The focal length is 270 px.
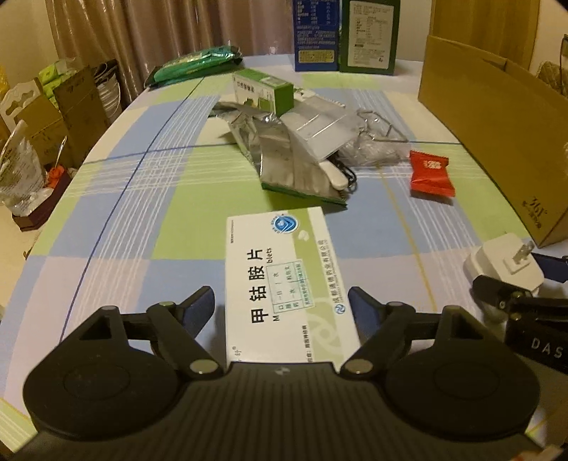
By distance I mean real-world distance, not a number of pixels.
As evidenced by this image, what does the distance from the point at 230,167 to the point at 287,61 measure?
0.425 m

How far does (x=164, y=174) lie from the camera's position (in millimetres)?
283

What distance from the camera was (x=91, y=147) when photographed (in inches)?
36.83

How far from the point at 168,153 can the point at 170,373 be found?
31.3cm

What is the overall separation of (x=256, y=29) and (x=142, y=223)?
1.401 metres

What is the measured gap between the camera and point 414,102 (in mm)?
390

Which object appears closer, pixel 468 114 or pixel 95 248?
pixel 95 248

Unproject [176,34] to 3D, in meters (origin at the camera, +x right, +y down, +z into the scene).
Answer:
(-0.577, -1.053, 1.084)

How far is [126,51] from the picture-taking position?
41.98 inches

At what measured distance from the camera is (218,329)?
0.536ft

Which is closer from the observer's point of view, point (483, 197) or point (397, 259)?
point (397, 259)

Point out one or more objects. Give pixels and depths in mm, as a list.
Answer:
- medicine box (286, 284): 148 mm

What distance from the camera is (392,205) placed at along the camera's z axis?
232 mm

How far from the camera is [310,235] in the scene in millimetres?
170

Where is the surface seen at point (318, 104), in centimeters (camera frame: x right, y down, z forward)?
(4.7, -15.9, 31.8)

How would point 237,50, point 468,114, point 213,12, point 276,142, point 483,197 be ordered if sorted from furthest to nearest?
point 213,12 > point 237,50 > point 468,114 > point 483,197 > point 276,142

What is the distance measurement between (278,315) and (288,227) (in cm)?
6.2

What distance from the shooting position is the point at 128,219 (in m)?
0.238
